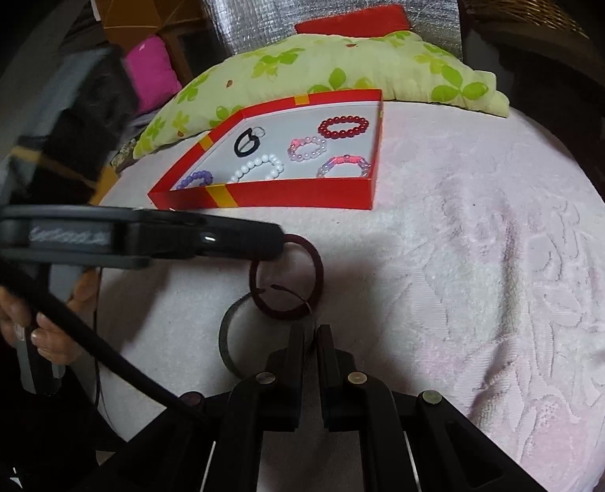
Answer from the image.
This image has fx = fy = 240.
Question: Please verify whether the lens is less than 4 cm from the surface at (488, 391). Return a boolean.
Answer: False

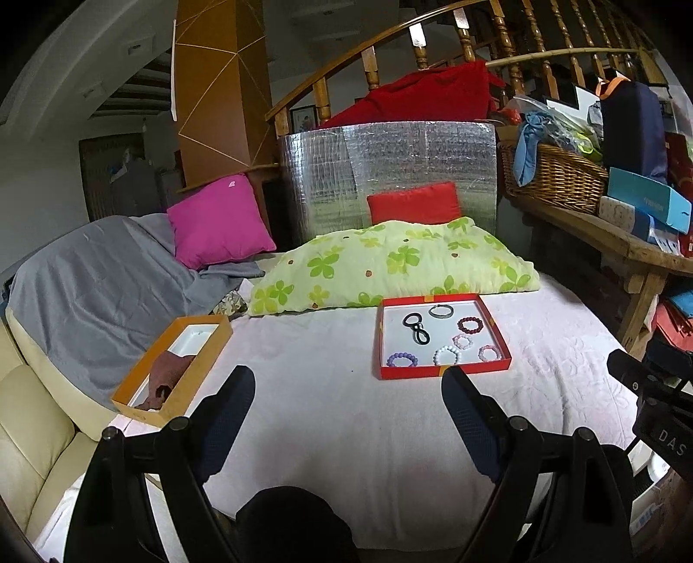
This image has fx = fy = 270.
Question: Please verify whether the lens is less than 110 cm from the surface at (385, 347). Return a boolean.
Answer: True

